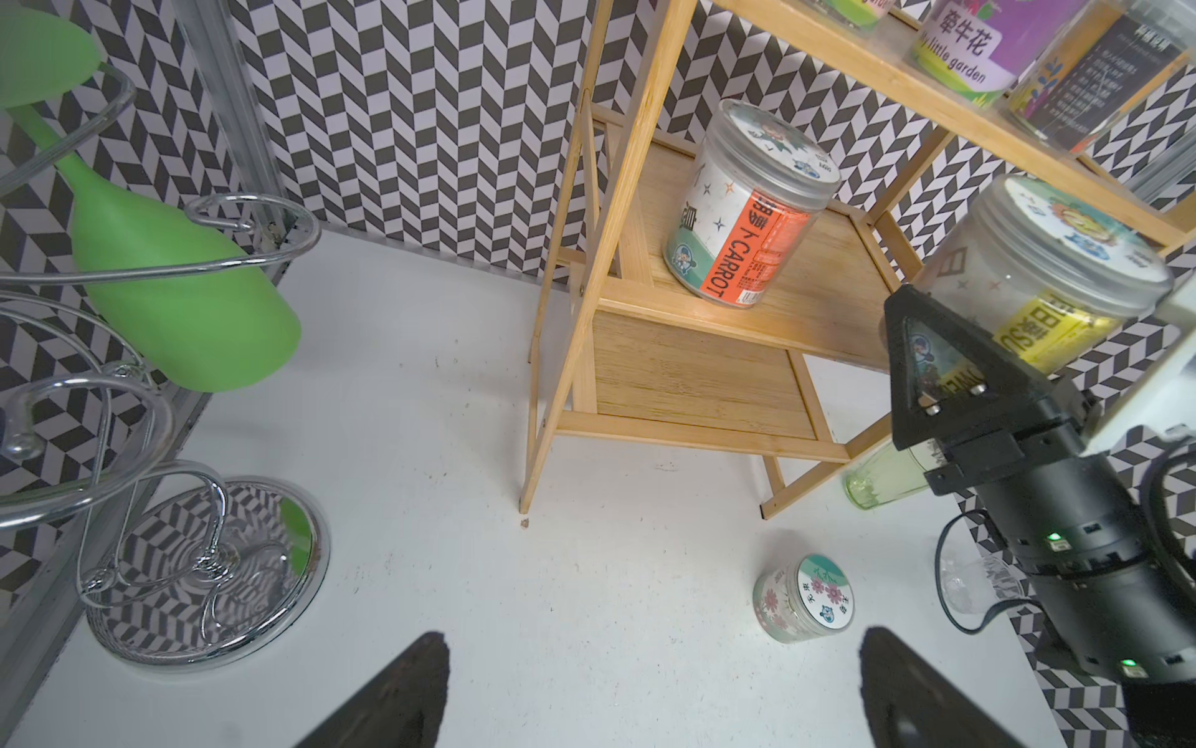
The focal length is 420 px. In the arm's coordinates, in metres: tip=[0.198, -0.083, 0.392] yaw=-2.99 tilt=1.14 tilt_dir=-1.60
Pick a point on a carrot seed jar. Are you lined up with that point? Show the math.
Carrot seed jar: at (766, 177)
Where the gripper would land if it went straight down: (485, 711)
Offset right in the image ≈ 0.068 m
Offset up in the image ≈ 0.207 m
Image right, in the arm's axes = (cos(yaw), sin(yaw)) = (cos(-2.99), sin(-2.99)) = (-0.989, -0.151)
Image up, in the arm's axes = (-sin(yaw), cos(yaw)) = (0.151, -0.989)
Move = offset right * image right + offset up * image up = 0.068 * (-0.989, -0.151) + 0.207 * (0.151, -0.989) = (-0.036, -0.215) m
Goal = tip + move = (0.198, -0.083) + (-0.036, -0.215) = (0.162, -0.298) m
Distance to move = sqrt((-0.036)^2 + (-0.215)^2) = 0.218 m
Lined up (within 0.02 m)? 0.218 >= 0.02, so no
